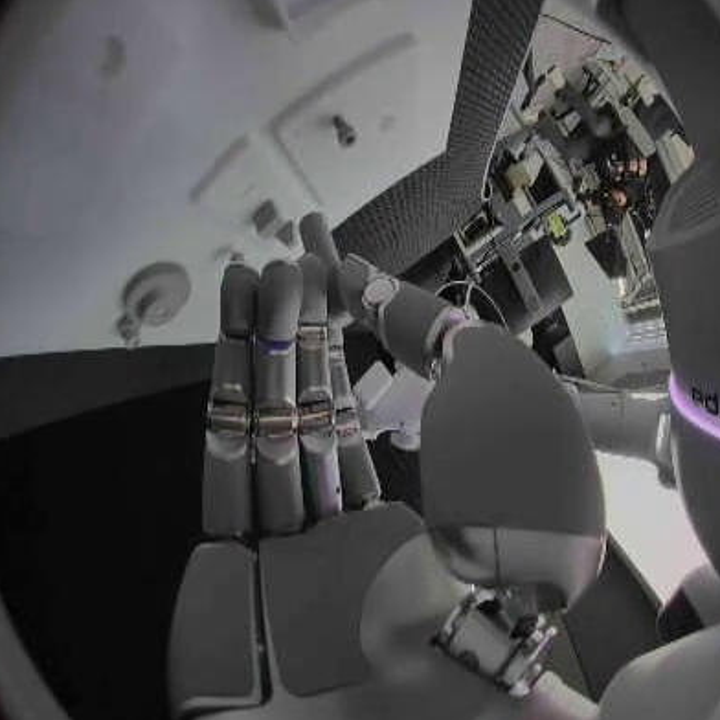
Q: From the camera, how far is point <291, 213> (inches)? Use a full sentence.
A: Point <291, 213> appears at a camera distance of 8.3 inches.
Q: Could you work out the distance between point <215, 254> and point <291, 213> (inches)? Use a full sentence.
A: The straight-line distance between point <215, 254> and point <291, 213> is 3.0 inches.
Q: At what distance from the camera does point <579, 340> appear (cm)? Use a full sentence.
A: The camera is separated from point <579, 340> by 225.9 centimetres.
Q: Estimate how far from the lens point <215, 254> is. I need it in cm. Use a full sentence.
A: The z-distance from the camera to point <215, 254> is 19.6 centimetres.
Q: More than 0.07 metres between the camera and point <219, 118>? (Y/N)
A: Y
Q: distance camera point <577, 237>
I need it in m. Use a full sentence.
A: Point <577, 237> sits 1.985 metres from the camera.
